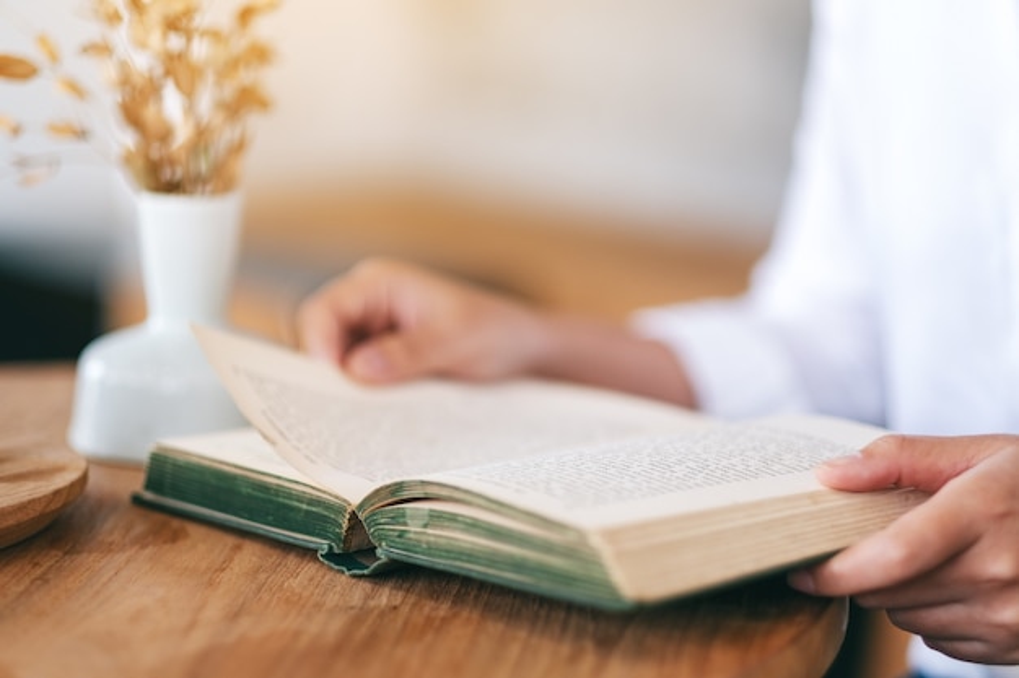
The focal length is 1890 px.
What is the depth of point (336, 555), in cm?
70.1
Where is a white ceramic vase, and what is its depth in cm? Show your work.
Position in the image: (163, 347)
Edge pixels: (121, 460), (209, 197)
Size in the image = √((209 − 121)² + (460 − 197)²) = 277 px
Physical size ≈ 12.4 cm
Depth = focal length × physical size / size in the image = 1890 × 12.4 / 277 = 84.6 cm
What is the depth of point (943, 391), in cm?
95.0
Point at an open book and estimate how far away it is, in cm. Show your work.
Position in the image: (513, 478)
Edge pixels: (161, 446), (904, 511)
Size in the image = √((904 − 161)² + (511 − 446)²) = 746 px
Physical size ≈ 27.6 cm
Depth = focal length × physical size / size in the image = 1890 × 27.6 / 746 = 69.9 cm
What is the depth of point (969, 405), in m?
0.936
